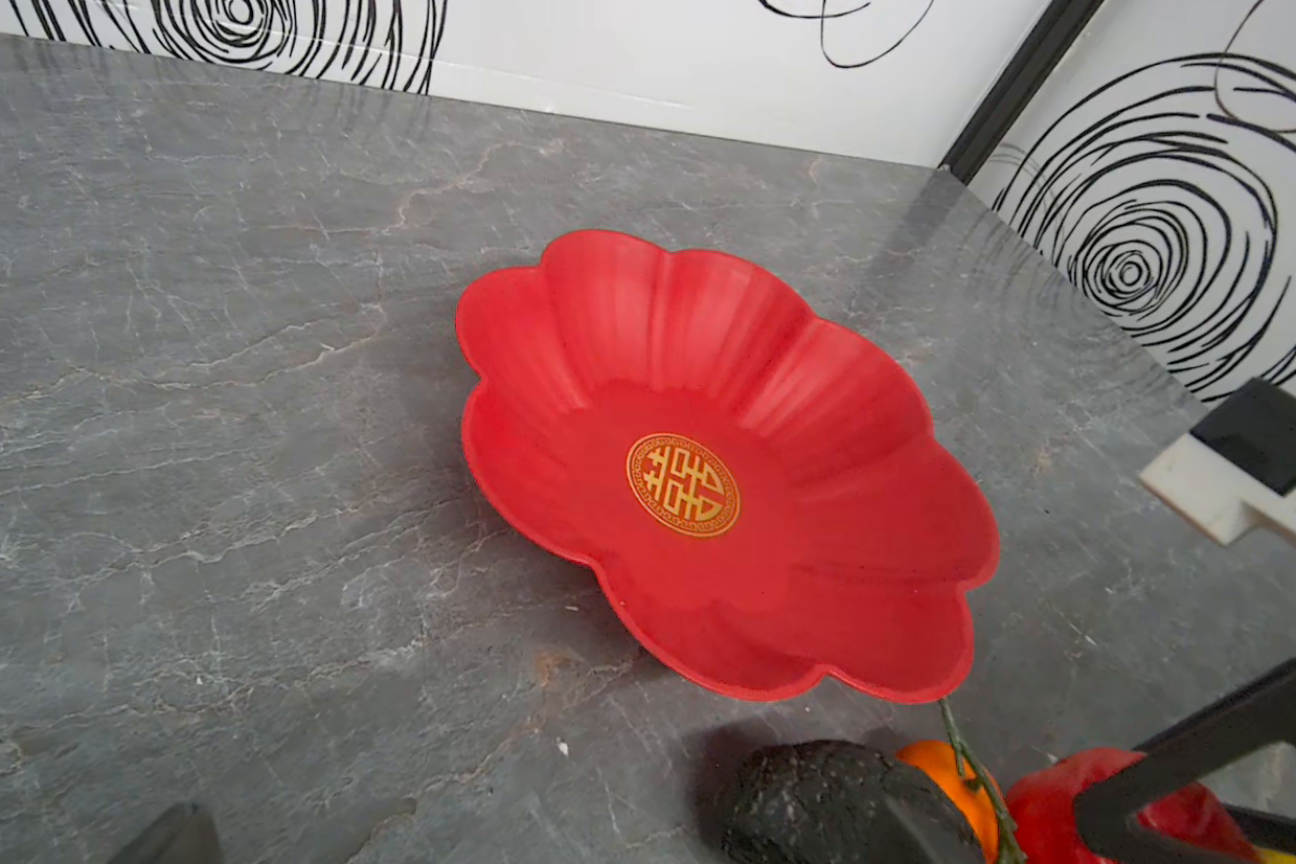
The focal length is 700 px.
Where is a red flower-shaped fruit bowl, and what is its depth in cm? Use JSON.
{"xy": [631, 315], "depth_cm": 38.8}
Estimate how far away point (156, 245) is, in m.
0.354
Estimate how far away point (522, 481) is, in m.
0.288
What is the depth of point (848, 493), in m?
0.356
